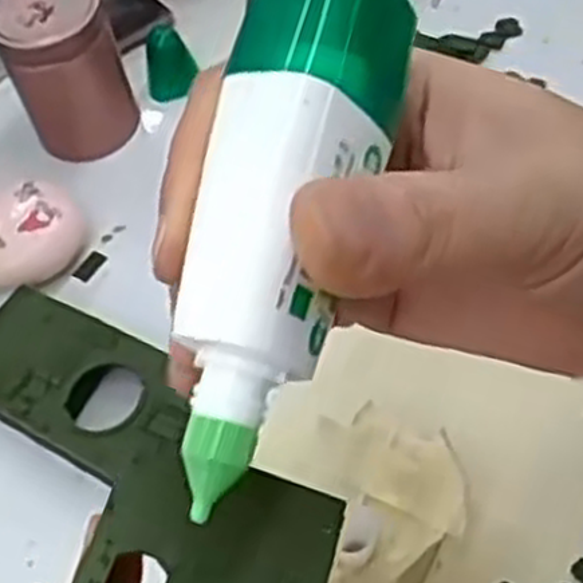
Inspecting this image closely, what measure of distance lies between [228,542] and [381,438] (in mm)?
111

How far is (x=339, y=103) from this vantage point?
0.169 metres

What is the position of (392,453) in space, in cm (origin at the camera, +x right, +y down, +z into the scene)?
(3.0, 4.8, 29.5)

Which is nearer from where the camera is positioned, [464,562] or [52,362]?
[464,562]

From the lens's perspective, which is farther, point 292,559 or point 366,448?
point 366,448

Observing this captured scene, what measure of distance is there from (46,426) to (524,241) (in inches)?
8.19

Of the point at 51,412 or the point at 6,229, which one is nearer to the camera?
the point at 51,412

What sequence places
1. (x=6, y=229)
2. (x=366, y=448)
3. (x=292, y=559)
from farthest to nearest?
(x=6, y=229) → (x=366, y=448) → (x=292, y=559)

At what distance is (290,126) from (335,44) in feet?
0.070

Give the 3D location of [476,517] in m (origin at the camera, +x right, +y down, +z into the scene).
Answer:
(0.058, 0.071, 0.311)

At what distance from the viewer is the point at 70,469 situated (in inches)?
13.49

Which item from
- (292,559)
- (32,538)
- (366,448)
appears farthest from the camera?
(32,538)

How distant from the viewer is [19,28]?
38.2 cm

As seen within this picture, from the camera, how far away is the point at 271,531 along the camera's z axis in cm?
19.7

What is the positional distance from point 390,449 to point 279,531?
0.103 metres

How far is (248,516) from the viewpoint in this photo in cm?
19.8

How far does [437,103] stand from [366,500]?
0.131 m

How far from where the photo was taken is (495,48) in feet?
1.426

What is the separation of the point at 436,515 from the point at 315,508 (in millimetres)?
91

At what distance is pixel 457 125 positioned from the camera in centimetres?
20.2

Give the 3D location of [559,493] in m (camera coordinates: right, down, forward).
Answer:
(0.085, 0.064, 0.314)

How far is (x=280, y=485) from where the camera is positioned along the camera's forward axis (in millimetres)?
203

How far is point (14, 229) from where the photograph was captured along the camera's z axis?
0.379 m
